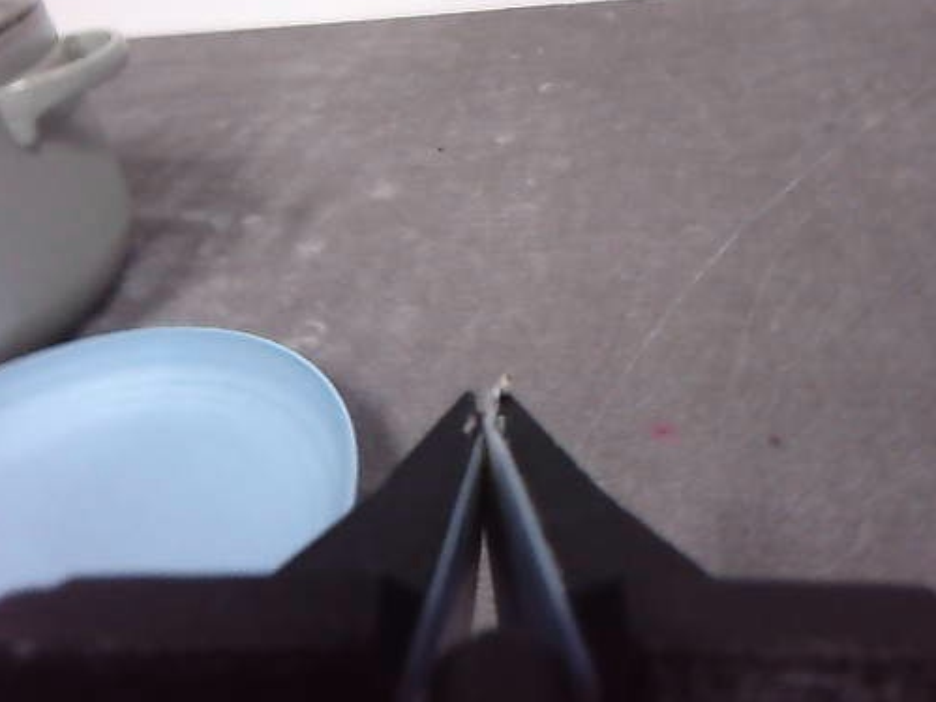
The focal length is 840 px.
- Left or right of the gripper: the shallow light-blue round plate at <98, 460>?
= left
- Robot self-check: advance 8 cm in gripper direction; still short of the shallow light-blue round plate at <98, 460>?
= Yes
